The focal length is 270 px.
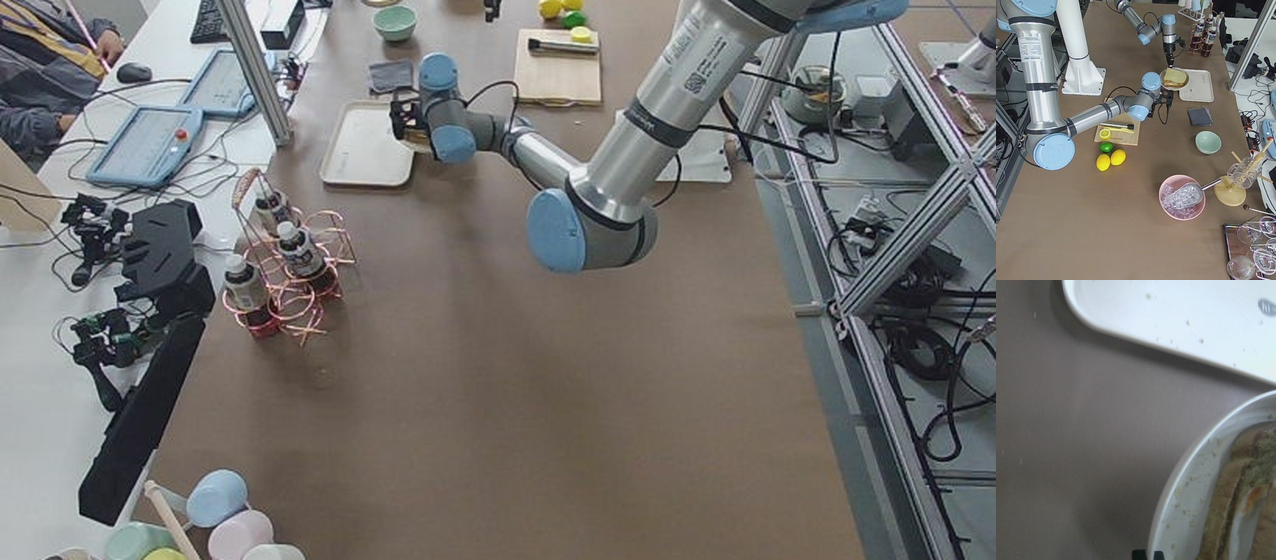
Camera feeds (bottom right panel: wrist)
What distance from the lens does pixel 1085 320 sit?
203mm

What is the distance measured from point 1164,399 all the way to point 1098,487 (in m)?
0.091

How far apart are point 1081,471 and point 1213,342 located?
16.3 centimetres

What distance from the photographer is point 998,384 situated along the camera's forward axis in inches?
7.26

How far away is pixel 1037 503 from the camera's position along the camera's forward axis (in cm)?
18.9

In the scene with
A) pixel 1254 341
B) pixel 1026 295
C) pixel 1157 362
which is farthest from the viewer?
pixel 1254 341

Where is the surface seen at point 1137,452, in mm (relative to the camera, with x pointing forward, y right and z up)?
(218, 1, -26)

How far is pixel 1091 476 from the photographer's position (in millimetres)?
204

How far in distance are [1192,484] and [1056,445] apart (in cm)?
9.9

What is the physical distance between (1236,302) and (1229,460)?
168 mm

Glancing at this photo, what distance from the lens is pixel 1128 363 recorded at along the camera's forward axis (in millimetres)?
219

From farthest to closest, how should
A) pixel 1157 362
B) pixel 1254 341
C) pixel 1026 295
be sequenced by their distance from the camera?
pixel 1254 341, pixel 1157 362, pixel 1026 295

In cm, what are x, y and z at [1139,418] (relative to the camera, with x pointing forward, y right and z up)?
(22.1, 0.3, 0.1)

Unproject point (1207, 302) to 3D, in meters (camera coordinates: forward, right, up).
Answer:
(0.251, 0.065, 0.108)

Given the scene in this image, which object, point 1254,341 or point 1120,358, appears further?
point 1254,341

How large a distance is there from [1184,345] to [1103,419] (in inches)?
3.82

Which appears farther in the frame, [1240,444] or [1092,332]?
[1092,332]

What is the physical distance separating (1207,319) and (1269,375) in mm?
86

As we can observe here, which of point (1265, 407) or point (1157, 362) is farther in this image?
point (1157, 362)

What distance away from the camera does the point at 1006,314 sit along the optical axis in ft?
0.620

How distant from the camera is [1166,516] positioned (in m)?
0.161

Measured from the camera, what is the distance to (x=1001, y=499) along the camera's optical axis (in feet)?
0.592

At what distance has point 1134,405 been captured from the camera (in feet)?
0.721
